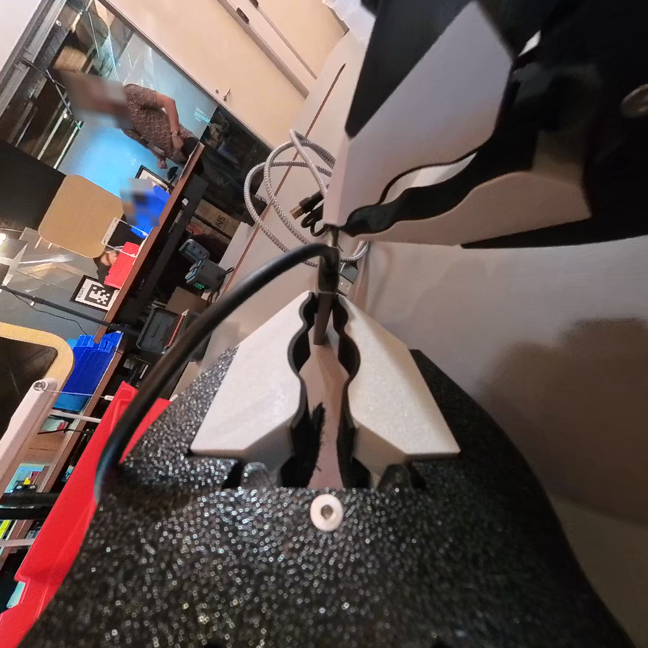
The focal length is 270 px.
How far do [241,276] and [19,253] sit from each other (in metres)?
1.507

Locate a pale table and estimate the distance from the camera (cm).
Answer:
(491,315), 13.2 cm

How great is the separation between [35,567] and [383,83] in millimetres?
443

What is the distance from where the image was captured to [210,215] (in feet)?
12.171

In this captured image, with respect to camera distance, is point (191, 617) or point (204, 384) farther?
point (204, 384)

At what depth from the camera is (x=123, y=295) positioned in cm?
142.9

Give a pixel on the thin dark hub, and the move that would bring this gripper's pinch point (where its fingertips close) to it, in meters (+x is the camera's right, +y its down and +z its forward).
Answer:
[327,273], offset (0.001, -0.005, -0.045)

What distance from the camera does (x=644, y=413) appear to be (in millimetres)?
85

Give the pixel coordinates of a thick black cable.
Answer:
(210, 315)

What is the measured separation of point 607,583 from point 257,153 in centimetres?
452.5

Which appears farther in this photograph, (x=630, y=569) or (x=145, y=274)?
(x=145, y=274)

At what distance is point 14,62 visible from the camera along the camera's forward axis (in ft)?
8.079

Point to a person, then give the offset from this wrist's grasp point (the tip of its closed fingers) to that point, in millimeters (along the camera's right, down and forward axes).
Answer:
(154,119), offset (-1425, -1705, 2132)

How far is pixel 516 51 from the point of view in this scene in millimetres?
52

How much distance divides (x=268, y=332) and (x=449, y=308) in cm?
10.3

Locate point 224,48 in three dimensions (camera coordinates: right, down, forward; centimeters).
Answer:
(-119.5, -330.2, 325.8)

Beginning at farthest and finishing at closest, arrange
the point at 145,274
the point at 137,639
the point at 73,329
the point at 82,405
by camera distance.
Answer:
1. the point at 73,329
2. the point at 82,405
3. the point at 145,274
4. the point at 137,639

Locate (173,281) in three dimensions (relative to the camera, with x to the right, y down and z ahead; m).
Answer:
(-0.977, -0.274, 1.771)

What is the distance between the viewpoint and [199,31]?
3.107 m

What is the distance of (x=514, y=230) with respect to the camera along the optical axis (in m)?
0.091

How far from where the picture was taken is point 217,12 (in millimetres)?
3154
